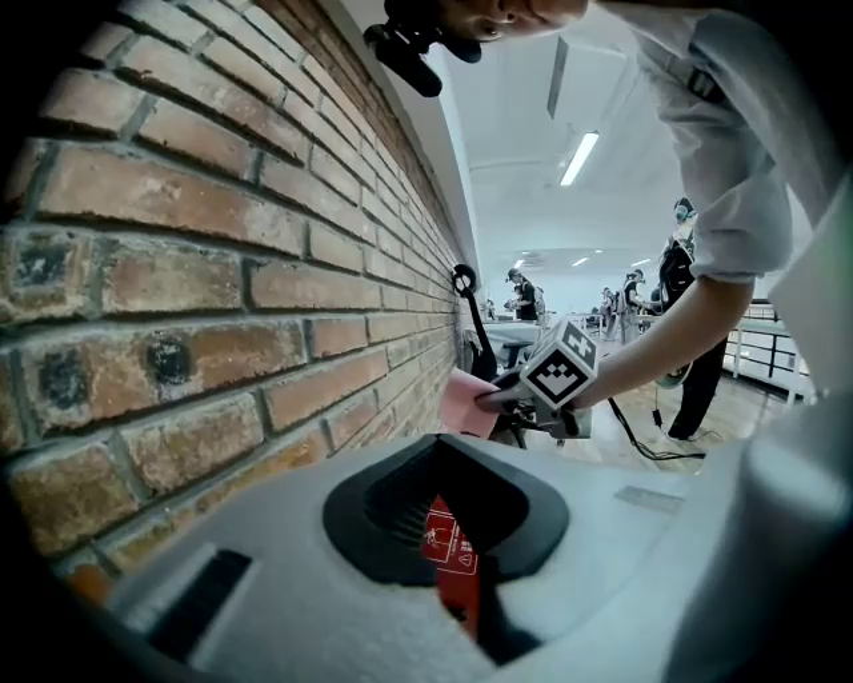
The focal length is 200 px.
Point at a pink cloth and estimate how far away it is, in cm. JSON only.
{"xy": [460, 414], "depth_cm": 34.8}
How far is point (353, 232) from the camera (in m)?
0.287
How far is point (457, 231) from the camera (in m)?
1.294
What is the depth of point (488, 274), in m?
4.487
